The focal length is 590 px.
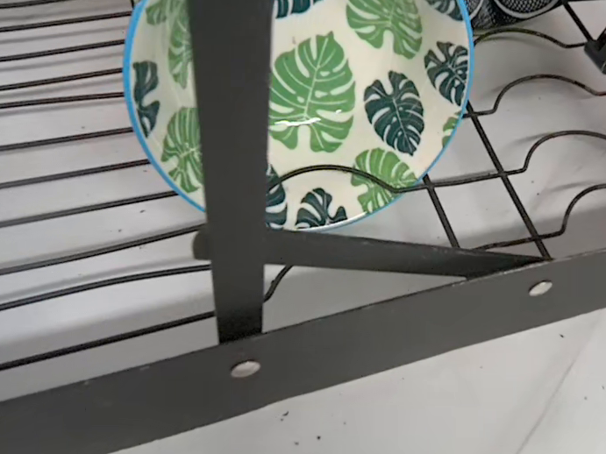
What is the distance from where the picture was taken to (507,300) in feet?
0.613

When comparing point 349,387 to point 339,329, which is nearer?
point 339,329

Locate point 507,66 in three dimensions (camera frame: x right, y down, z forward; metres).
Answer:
(0.110, -0.080, 0.300)

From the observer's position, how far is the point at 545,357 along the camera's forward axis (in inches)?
9.24

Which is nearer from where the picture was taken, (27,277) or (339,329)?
(339,329)

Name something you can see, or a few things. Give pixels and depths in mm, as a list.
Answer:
- leaf bowl (314,73): 259 mm

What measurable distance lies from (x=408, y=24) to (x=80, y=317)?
164 mm

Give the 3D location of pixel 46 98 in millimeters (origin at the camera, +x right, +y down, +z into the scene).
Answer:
(-113, -55, 299)

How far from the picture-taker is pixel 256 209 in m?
0.127

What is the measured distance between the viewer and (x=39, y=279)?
0.251 meters

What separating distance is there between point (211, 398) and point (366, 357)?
0.049 m

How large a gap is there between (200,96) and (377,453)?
157mm

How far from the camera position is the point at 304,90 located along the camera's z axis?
0.262 metres

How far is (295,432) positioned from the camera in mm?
221

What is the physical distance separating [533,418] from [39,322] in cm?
18.9

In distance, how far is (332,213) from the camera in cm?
25.4

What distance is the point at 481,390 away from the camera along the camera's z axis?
0.746ft
